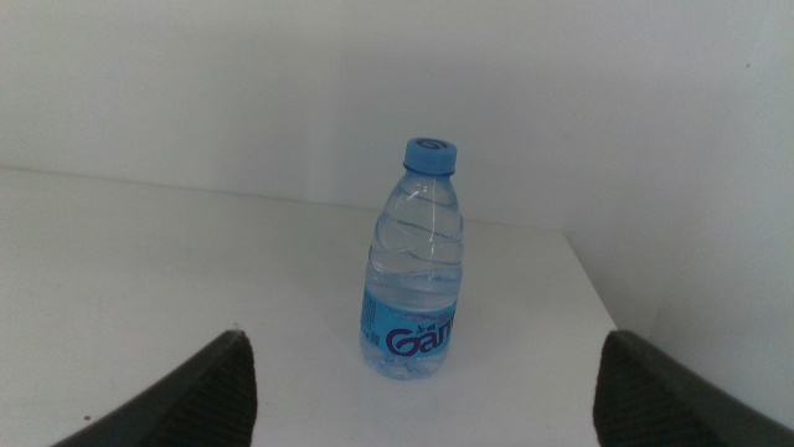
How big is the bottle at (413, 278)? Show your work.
Real span: about 16.3 cm
Edge pixels: (399, 377), (433, 139)
Span in the image = sqrt((433 - 399)^2 + (377 - 139)^2) = 240 px
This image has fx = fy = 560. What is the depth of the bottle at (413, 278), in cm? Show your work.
Distance = focal length * real span / span in the image = 560 * 16.3 / 240 = 38.0 cm
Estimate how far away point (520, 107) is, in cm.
59.4
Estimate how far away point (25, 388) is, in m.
0.34
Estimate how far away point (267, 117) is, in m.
0.60
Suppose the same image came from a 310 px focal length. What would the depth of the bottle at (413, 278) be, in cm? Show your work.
Distance = focal length * real span / span in the image = 310 * 16.3 / 240 = 21.1 cm
